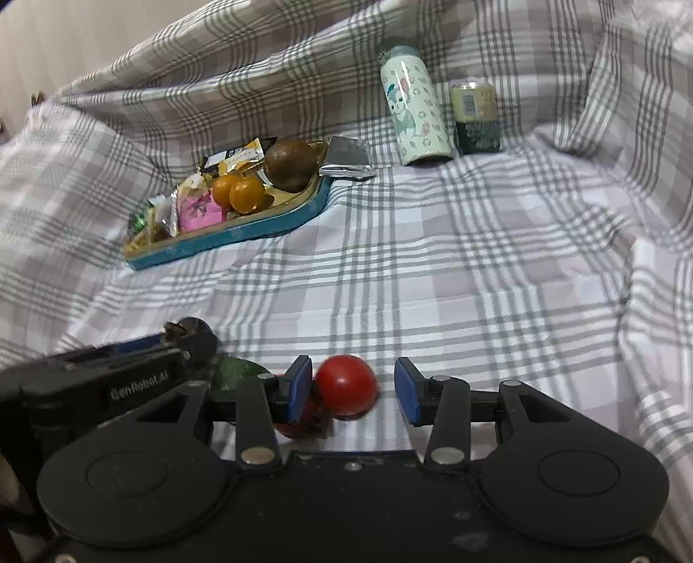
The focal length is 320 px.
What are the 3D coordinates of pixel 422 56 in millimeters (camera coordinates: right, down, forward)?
(93, -313, 360)

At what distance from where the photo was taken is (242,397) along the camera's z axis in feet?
0.265

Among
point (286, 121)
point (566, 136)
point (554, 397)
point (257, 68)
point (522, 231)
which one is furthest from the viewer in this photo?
point (286, 121)

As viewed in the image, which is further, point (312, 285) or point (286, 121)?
point (286, 121)

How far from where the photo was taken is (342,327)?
22.4cm

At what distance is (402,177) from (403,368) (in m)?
0.283

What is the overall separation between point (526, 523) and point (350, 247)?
0.870 feet

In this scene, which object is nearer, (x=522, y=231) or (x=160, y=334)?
(x=160, y=334)

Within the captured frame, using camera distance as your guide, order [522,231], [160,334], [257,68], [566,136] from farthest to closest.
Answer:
[257,68] → [566,136] → [522,231] → [160,334]

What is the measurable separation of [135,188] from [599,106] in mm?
696

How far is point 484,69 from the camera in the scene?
0.336 meters

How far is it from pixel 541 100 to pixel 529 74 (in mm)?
37

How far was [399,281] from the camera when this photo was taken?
0.242 m

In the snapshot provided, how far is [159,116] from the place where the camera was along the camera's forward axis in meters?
0.418

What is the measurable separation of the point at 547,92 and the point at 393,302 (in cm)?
34.7

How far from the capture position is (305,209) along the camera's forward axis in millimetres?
321

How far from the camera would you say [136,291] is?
33.4 cm

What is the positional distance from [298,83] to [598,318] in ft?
1.530

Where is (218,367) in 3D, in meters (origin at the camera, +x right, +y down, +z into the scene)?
(-0.084, 0.052, 0.185)

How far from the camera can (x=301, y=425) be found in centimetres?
15.8

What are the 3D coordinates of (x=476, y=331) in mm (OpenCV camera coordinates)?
(76, 30, 192)

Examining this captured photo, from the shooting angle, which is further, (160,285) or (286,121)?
(286,121)

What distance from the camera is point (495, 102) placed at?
332 millimetres
